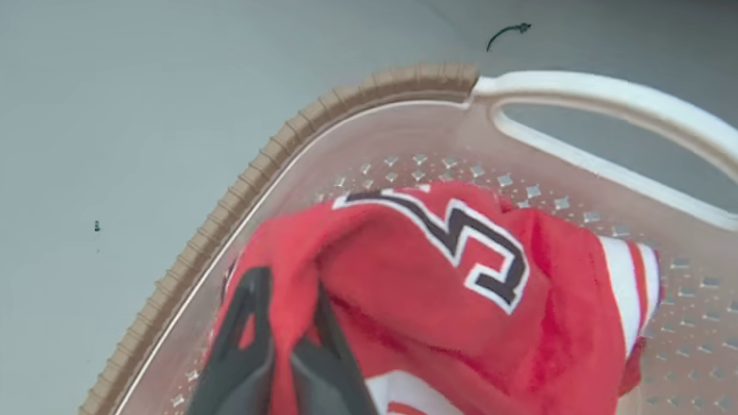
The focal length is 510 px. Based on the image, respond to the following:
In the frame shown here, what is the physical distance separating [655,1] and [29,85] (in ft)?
1.60

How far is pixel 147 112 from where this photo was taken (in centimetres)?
39.0

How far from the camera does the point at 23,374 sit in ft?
1.06

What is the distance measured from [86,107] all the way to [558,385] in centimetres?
39.8

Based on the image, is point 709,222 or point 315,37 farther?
point 315,37

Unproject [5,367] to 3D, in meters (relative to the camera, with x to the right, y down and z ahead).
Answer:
(-0.262, 0.116, 0.326)

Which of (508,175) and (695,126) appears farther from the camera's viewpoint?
(508,175)

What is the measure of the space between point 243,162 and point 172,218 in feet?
0.22

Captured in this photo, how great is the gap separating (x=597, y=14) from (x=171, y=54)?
319mm

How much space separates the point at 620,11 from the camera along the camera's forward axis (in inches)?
15.26

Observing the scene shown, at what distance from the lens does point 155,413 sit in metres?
0.20

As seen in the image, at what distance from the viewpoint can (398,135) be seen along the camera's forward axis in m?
0.22

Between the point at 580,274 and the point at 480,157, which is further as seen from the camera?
the point at 480,157

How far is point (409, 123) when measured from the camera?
216 mm

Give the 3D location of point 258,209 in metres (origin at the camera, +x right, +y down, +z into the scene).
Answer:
(-0.043, 0.001, 0.195)

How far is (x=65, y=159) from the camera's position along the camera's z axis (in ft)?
1.25

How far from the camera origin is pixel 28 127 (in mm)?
392
